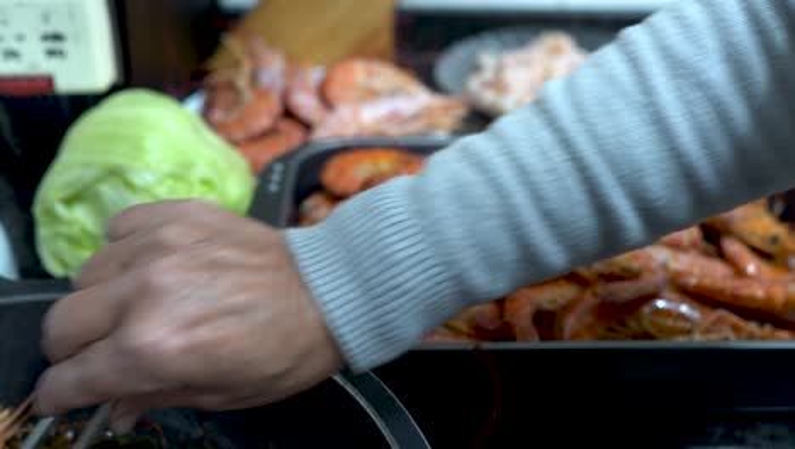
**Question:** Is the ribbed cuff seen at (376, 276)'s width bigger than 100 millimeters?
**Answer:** No

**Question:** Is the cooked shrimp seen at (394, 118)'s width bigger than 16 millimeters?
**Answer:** Yes

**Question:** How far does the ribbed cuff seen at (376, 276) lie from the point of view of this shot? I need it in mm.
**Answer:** The ribbed cuff seen at (376, 276) sits about 670 millimeters away.

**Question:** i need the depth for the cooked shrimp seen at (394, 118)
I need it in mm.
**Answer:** Somewhere near 1207 millimeters.

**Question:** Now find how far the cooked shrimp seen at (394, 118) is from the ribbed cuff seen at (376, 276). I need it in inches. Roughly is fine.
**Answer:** I get 22 inches.

